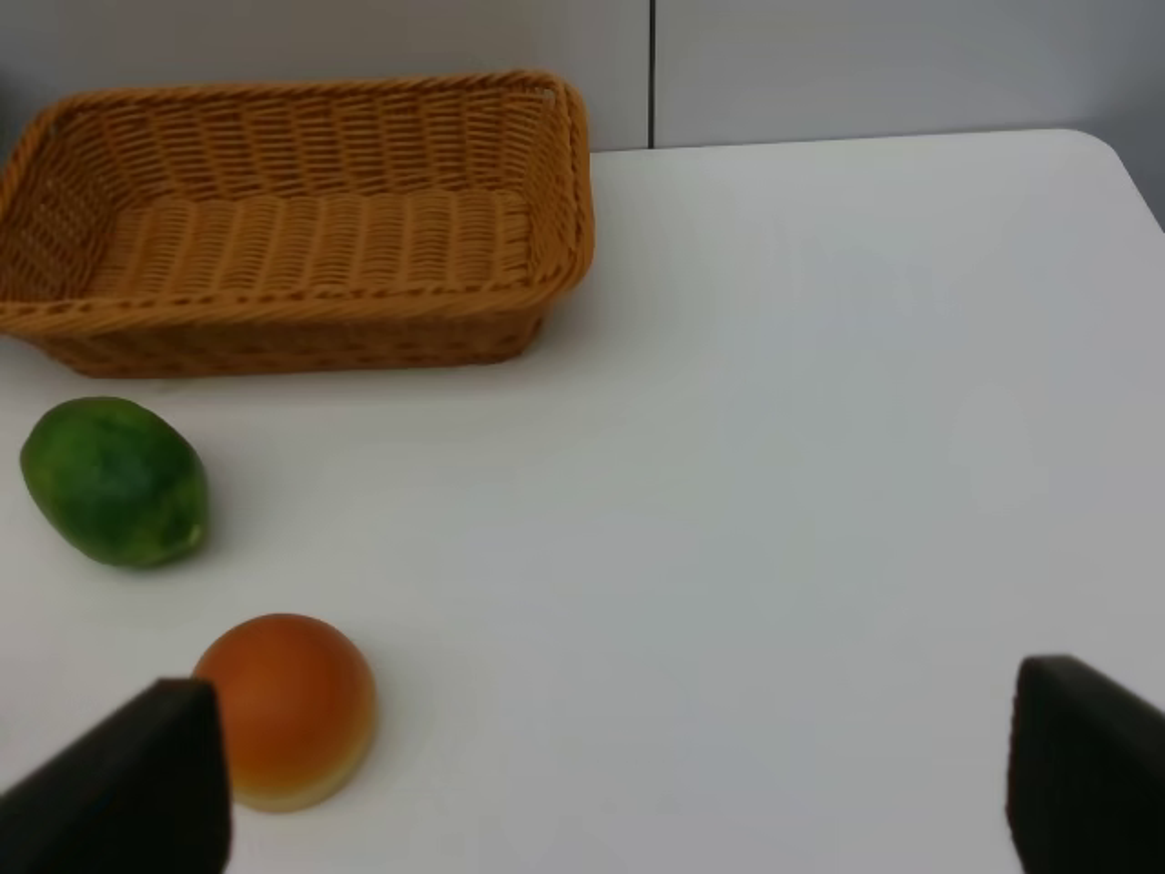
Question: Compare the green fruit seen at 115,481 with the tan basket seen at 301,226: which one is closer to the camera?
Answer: The green fruit.

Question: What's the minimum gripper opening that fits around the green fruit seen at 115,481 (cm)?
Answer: 8.2 cm.

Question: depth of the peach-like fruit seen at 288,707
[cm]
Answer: 37.6 cm.

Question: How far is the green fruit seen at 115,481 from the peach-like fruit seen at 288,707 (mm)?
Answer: 129 mm.

